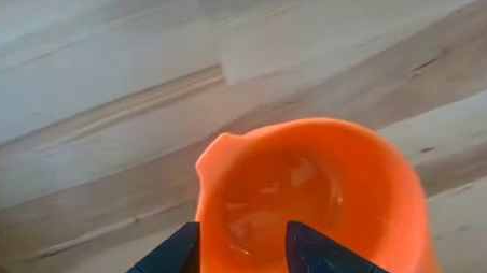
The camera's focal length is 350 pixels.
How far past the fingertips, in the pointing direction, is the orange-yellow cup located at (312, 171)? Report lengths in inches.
Roughly 2.3 in
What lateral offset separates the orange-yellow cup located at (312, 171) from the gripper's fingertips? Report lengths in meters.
0.035 m right
